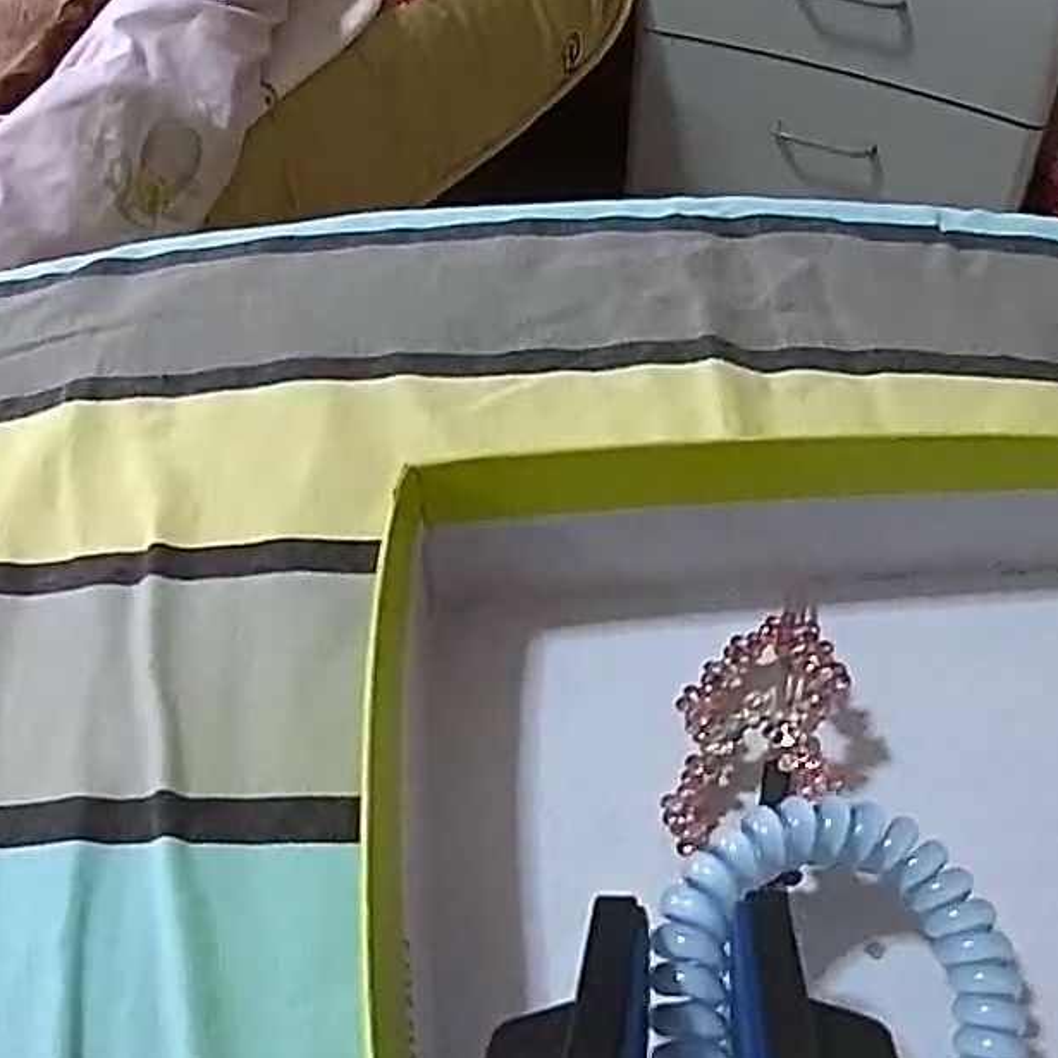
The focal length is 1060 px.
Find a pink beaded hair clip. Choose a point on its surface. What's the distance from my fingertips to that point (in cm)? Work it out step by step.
Where the fingertips would meet: at (681, 929), depth ≈ 13.1 cm
Pink beaded hair clip: at (780, 676), depth ≈ 16.5 cm
Ahead = object depth - fingertip depth = 16.5 - 13.1 = 3.4 cm
Right of the fingertips ≈ 1.5 cm
Down from the fingertips ≈ -3.1 cm
Distance = √(ahead² + right² + down²) = √(3.4² + 1.5² + (-3.1)²) = 4.8 cm
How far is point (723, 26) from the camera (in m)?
0.83
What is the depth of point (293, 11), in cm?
55.7
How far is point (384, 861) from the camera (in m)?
0.12
